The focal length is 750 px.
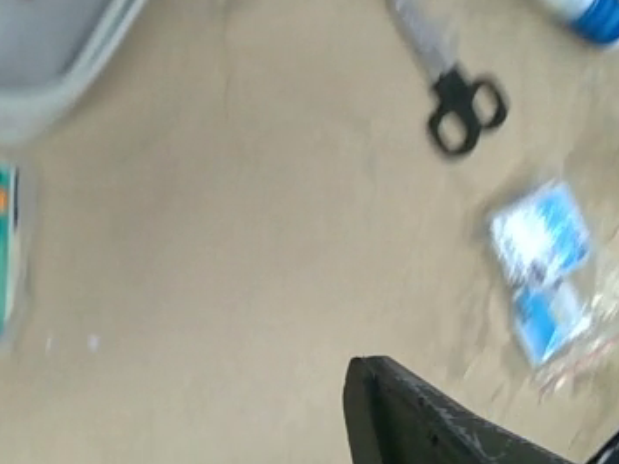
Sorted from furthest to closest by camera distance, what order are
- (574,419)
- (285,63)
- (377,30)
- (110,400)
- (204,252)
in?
(574,419) → (377,30) → (285,63) → (204,252) → (110,400)

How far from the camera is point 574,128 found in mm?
522

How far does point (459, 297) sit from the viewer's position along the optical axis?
1.515ft

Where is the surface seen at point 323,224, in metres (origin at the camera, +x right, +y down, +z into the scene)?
(0.006, -0.004, 0.421)

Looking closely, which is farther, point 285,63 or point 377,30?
point 377,30

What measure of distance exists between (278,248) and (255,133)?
0.208ft

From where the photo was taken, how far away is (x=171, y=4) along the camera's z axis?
1.284 feet

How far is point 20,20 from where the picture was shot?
34.3 centimetres

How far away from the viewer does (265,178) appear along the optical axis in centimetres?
40.7

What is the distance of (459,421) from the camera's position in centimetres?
11.3

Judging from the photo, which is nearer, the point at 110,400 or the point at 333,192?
the point at 110,400

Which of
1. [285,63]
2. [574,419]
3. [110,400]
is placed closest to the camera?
[110,400]

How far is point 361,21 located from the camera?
1.473ft

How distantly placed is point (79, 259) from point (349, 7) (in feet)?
0.711

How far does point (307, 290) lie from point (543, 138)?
7.86 inches

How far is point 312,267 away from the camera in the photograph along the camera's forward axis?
41.5 cm

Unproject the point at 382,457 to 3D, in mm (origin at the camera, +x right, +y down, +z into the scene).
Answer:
(13, 40, 135)

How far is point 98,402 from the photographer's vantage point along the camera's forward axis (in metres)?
0.350

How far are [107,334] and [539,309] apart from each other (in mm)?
265

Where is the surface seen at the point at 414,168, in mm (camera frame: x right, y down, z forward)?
(60, -37, 456)

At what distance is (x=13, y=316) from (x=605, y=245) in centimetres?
38.5

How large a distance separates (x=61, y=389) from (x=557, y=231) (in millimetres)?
304

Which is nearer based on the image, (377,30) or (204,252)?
(204,252)
